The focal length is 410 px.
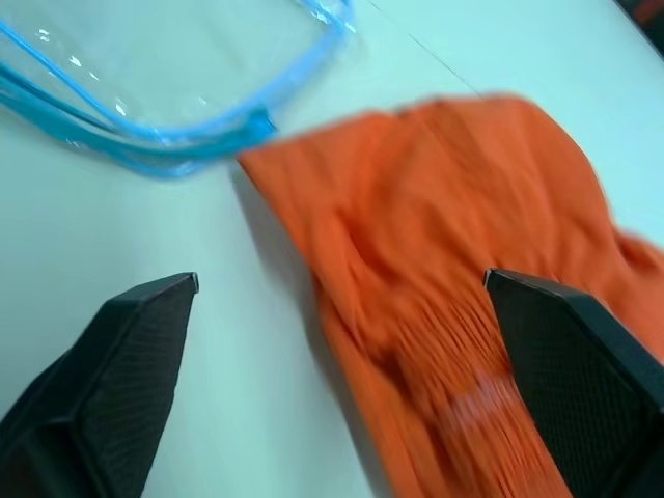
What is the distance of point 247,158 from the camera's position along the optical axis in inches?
7.04

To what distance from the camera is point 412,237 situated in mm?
178

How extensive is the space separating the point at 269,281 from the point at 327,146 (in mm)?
68

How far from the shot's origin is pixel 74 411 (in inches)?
2.15

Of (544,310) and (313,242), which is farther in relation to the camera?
(313,242)

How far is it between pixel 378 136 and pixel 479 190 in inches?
2.29

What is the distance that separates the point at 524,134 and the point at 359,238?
0.444 ft

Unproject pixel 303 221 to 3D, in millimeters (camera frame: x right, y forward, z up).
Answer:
(-10, 170, 11)

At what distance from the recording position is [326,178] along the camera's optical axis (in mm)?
182

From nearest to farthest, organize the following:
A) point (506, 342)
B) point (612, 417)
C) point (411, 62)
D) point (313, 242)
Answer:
1. point (612, 417)
2. point (506, 342)
3. point (313, 242)
4. point (411, 62)

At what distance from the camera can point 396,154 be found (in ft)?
0.68

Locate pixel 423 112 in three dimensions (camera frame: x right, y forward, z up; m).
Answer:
(0.054, 0.228, 0.076)

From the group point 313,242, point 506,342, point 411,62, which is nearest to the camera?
point 506,342

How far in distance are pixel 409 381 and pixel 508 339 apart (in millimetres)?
64

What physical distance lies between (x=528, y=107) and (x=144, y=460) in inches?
10.82

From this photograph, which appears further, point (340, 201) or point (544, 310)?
point (340, 201)

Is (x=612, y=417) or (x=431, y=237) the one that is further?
(x=431, y=237)

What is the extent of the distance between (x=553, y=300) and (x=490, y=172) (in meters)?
0.15

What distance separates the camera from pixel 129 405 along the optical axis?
2.62 inches

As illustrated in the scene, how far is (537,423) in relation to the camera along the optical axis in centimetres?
8.0

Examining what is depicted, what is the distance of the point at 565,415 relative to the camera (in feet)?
0.23

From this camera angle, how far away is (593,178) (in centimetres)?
24.1

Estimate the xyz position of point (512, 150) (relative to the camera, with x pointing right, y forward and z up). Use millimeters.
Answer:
(102, 225, 54)
